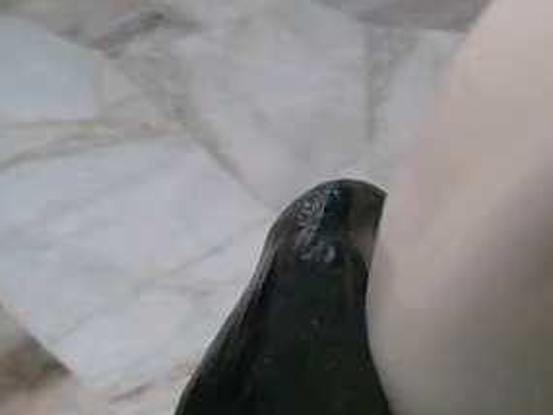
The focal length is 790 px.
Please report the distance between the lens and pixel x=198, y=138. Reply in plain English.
The depth is 1183 millimetres.
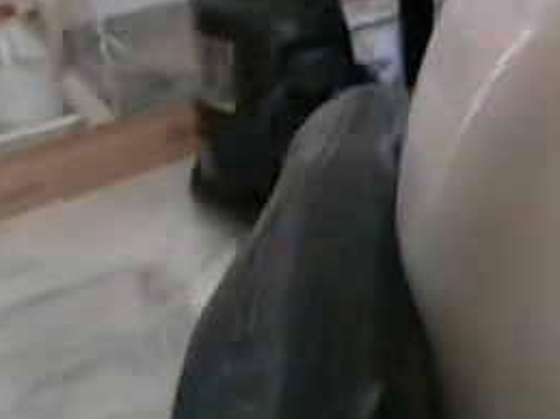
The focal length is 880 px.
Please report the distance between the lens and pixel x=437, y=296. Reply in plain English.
The depth is 62 millimetres.
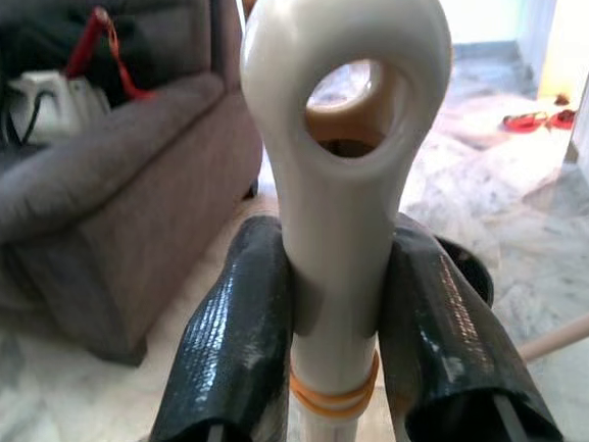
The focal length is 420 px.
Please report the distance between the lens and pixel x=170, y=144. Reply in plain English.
The depth is 959 millimetres.
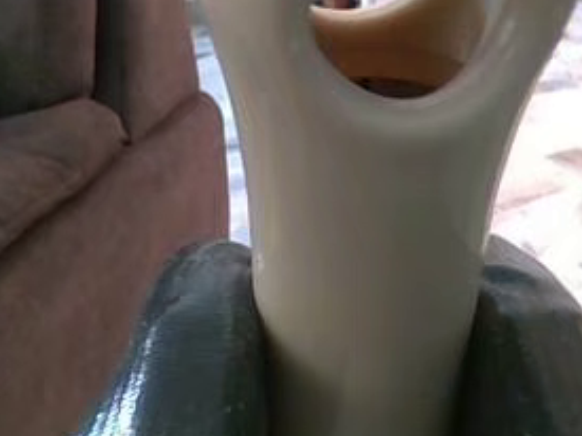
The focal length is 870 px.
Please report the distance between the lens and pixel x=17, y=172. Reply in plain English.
The depth is 878 millimetres.
